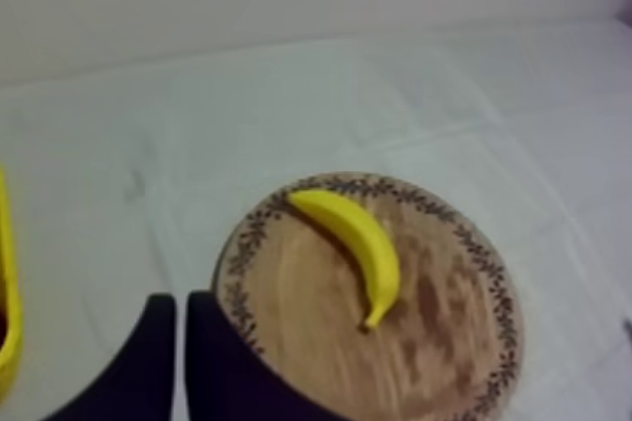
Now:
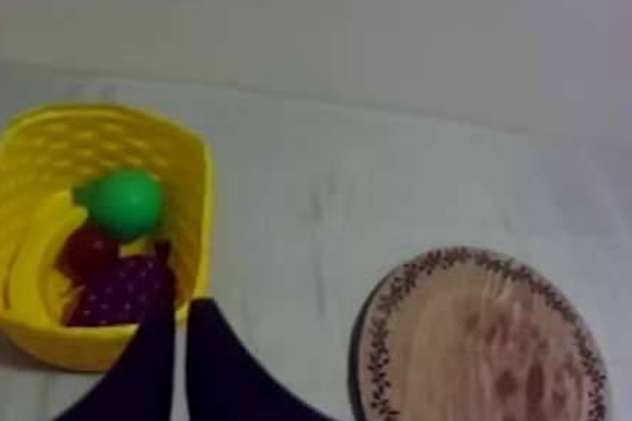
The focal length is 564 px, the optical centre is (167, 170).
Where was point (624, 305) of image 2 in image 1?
[504, 185]
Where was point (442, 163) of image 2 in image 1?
[268, 92]
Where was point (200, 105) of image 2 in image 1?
out of view
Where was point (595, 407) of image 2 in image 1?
[499, 302]
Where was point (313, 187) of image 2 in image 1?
[133, 161]
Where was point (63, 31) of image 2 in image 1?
out of view
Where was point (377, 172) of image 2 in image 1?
[198, 123]
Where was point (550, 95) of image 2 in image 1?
out of view
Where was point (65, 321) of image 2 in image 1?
out of view
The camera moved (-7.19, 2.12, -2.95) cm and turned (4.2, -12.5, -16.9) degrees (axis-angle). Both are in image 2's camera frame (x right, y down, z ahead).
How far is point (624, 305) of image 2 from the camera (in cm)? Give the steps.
In image 1: (504, 185)
Lens distortion: too large to triangulate
Estimated depth ≈ 47.5 cm
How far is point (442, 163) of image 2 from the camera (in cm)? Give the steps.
In image 1: (268, 92)
Lens distortion: too large to triangulate
Estimated depth ≈ 62.8 cm
